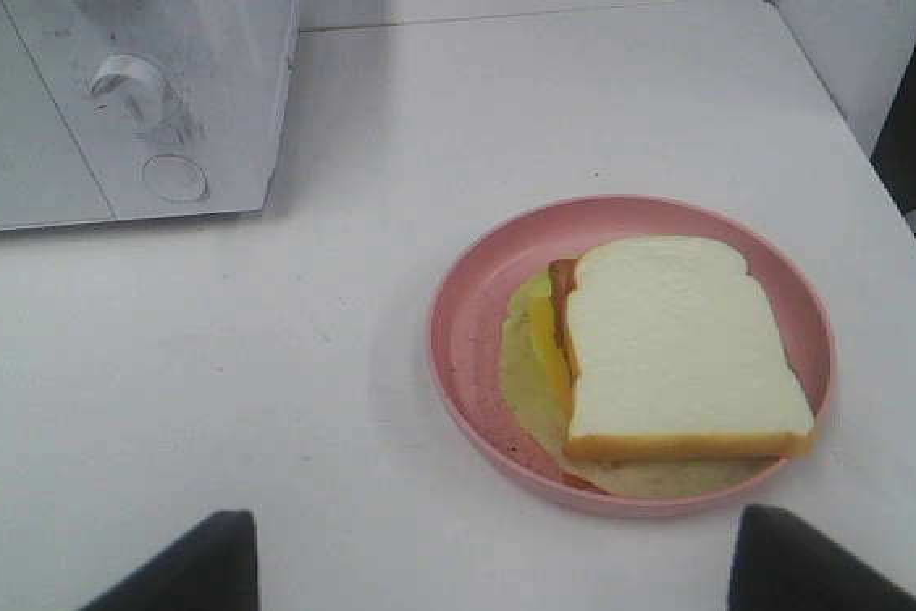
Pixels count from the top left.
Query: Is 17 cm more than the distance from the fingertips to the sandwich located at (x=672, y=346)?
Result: no
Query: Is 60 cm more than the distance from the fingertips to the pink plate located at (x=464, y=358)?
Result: yes
